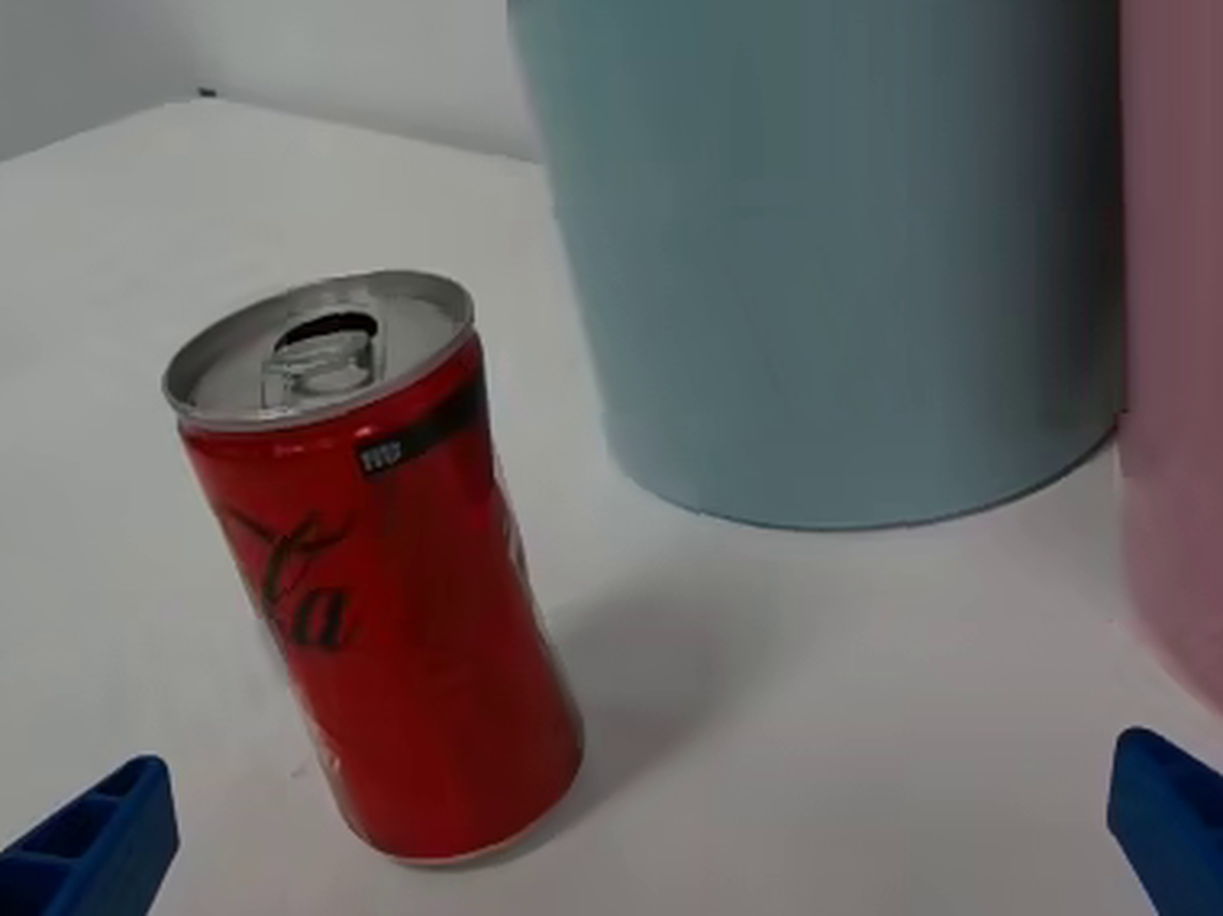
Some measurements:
The can @ column 356, row 466 measures 4.6 centimeters across.
The physical length of the can @ column 356, row 466 comes to roughly 10.9 centimeters.
The can @ column 356, row 466 is at a depth of 19.4 centimeters.
